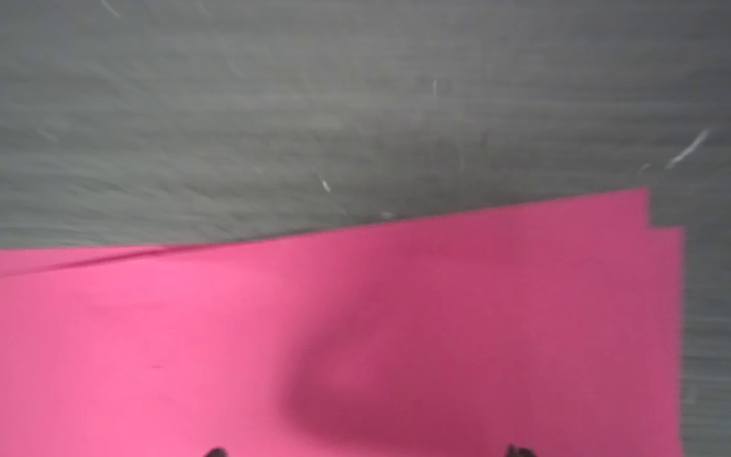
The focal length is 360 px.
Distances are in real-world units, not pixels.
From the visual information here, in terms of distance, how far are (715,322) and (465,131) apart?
9.1 centimetres

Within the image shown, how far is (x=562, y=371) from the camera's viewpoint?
104 mm

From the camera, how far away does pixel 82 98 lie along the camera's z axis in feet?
0.423

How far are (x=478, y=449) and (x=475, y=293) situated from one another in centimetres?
4.7

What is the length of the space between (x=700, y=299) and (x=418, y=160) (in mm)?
92

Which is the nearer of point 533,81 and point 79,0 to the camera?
point 533,81

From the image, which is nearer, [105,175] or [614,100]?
[614,100]

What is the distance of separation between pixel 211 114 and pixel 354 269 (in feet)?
0.219

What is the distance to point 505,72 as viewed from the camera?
0.362ft

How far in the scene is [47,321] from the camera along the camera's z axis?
0.421ft

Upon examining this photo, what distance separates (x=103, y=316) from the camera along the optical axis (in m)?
0.125

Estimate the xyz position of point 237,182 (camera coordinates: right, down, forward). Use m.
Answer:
(-0.042, -0.013, 0.121)

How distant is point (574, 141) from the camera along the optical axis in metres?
0.107

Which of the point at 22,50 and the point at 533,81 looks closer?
the point at 533,81

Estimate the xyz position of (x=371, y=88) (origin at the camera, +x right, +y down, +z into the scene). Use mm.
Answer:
(2, -40, 116)

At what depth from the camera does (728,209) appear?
10.0cm

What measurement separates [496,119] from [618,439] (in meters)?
0.099

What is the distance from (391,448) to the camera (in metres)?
0.110

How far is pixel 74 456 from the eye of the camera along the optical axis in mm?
126

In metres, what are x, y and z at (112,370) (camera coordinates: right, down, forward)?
(-0.089, 0.047, 0.124)

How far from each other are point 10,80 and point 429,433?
0.182 metres
